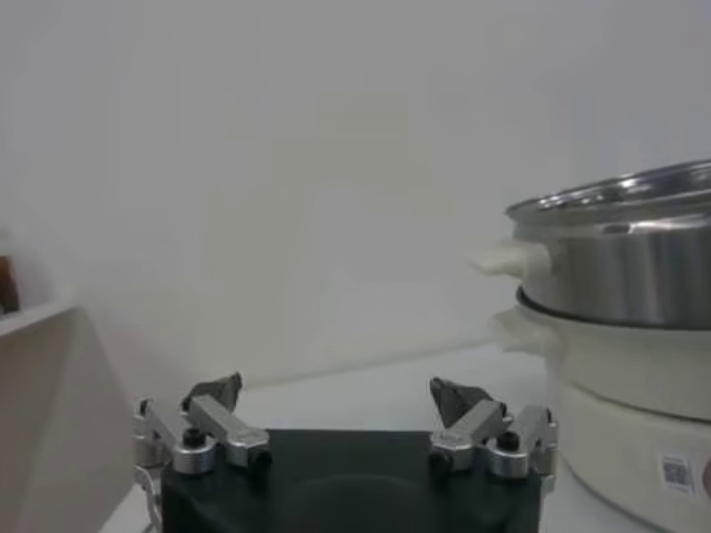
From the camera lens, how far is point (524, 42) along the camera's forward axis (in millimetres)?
669

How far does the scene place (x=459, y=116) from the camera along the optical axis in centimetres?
67.8

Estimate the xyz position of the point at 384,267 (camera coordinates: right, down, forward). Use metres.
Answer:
(0.041, 0.001, 0.703)

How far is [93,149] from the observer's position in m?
0.68

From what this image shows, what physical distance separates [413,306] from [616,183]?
319 millimetres

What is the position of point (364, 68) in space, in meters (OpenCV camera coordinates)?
(0.011, -0.276, 0.669)

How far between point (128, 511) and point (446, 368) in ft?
1.37

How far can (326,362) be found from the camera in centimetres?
71.8

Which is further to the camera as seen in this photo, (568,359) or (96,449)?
(96,449)

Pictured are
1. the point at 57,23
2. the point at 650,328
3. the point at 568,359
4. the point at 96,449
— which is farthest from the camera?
the point at 96,449

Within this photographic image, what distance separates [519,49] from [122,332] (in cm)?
71.6

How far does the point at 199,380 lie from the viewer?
72.7 centimetres

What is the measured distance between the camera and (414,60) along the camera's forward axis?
668 mm

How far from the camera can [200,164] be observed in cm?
68.5

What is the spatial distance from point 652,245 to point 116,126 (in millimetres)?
686

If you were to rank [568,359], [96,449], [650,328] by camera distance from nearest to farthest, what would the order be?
[650,328] < [568,359] < [96,449]

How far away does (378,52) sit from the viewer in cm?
66.6

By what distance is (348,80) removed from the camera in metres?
0.67

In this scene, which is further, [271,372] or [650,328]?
[271,372]

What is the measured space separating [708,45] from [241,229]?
0.69m

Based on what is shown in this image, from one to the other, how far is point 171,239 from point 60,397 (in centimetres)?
33.4

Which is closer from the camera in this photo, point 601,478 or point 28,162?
point 601,478

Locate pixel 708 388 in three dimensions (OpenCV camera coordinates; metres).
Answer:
(0.196, 0.068, 0.276)
